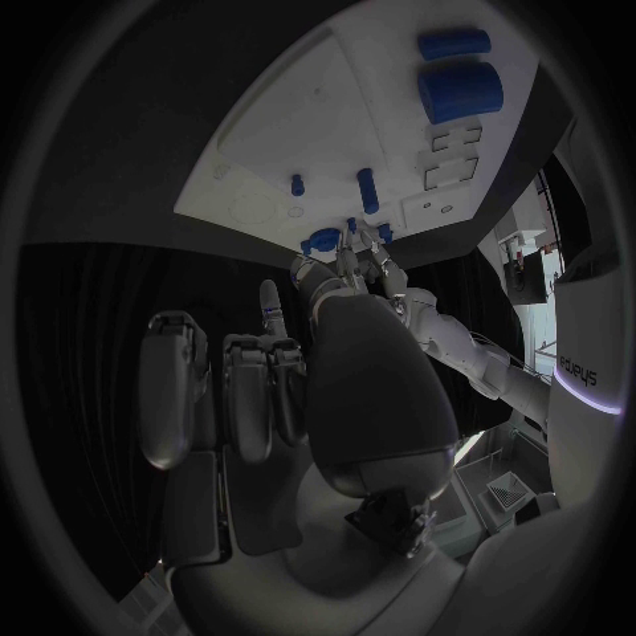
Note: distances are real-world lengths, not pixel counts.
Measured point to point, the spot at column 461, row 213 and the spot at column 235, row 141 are 397 millimeters apart.
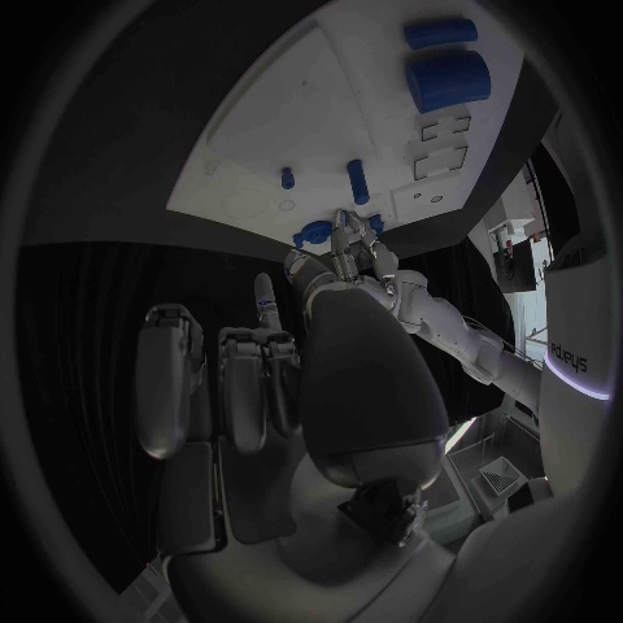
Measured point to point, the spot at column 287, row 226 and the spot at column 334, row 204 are 88 millimeters apart.
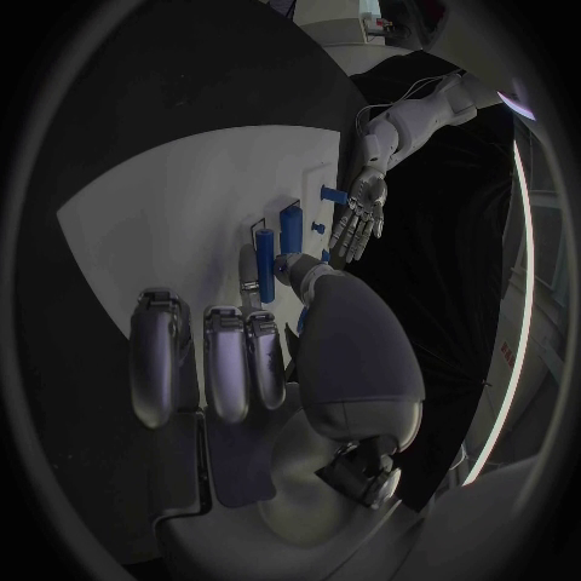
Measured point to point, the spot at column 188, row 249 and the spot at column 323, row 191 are 225 millimeters apart.
